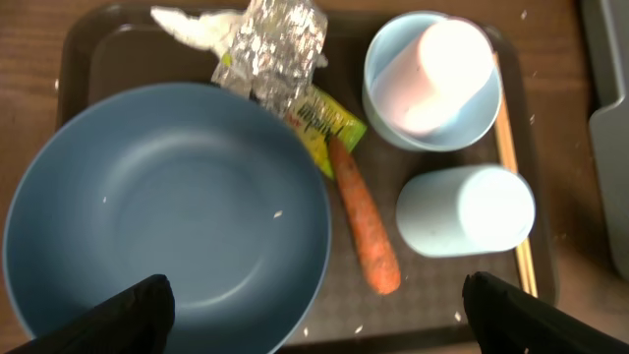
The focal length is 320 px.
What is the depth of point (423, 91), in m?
0.234
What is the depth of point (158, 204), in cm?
25.2
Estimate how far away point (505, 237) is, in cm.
20.4
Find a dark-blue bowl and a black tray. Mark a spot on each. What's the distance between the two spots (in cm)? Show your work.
Dark-blue bowl: at (171, 188), depth ≈ 25.6 cm
Black tray: at (123, 55), depth ≈ 26.9 cm
Offset in the image plane ≈ 12.2 cm
Depth offset = 26.9 - 25.6 = 1.3 cm
Straight-line distance = √(offset in the image plane² + depth offset²) = √(12.2² + 1.3²) = 12.3 cm
